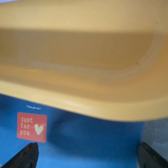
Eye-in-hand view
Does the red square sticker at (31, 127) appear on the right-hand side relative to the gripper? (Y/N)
N
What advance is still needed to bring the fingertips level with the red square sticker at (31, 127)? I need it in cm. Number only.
3.1
